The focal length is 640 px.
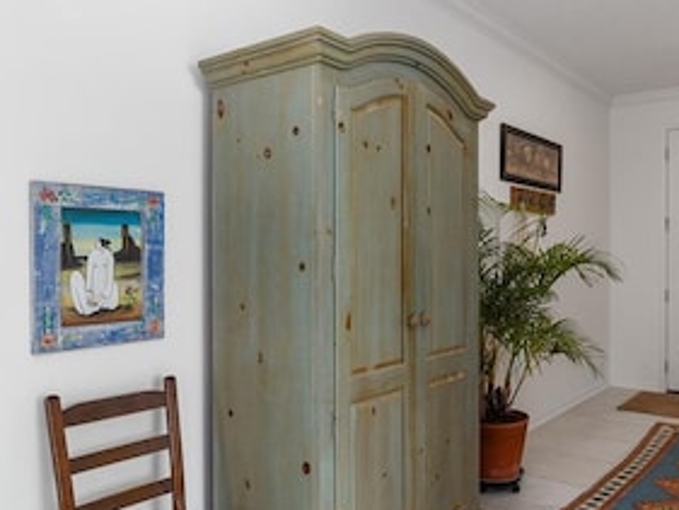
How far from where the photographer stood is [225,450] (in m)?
2.28

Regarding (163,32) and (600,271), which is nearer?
(163,32)

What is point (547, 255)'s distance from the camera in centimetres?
322

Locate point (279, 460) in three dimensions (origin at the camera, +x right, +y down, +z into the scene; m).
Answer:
(-0.17, 0.65, 2.10)

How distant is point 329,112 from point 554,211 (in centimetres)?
303

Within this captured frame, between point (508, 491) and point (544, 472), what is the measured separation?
355mm

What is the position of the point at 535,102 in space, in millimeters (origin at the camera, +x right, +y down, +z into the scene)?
(1409, -1082, 4352)

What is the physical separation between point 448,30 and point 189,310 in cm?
217

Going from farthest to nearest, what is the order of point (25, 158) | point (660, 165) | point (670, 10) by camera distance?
point (660, 165)
point (670, 10)
point (25, 158)

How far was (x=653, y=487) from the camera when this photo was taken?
3.07m

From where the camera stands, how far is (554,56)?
4364 millimetres

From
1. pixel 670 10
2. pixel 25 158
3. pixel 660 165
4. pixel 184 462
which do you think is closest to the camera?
pixel 25 158

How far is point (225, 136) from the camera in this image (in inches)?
89.5

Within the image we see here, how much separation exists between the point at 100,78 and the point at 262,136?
49 centimetres

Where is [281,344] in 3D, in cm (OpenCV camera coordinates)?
(-16, 28, 208)

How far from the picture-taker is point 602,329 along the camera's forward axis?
529 cm

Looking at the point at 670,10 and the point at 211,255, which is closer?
the point at 211,255

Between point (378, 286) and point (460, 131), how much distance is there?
774mm

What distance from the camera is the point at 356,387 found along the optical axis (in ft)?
6.78

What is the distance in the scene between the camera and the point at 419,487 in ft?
7.58

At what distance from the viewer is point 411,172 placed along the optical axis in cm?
225

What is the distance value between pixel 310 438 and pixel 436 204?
95 cm
